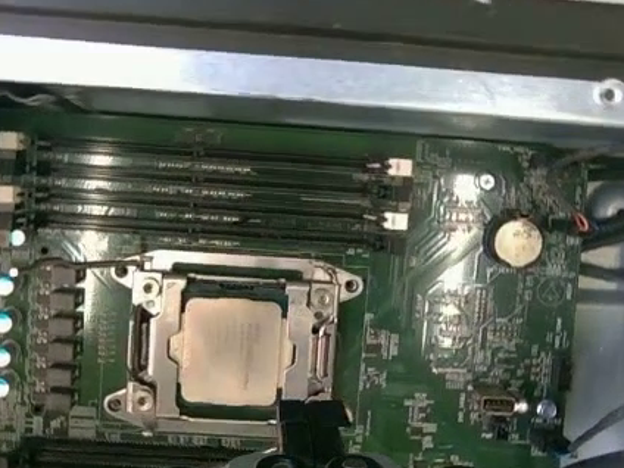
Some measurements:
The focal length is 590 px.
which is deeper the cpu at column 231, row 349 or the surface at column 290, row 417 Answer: the cpu at column 231, row 349
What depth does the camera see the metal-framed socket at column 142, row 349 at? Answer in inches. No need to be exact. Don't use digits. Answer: nine inches
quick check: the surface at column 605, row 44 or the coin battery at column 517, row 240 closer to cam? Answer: the surface at column 605, row 44
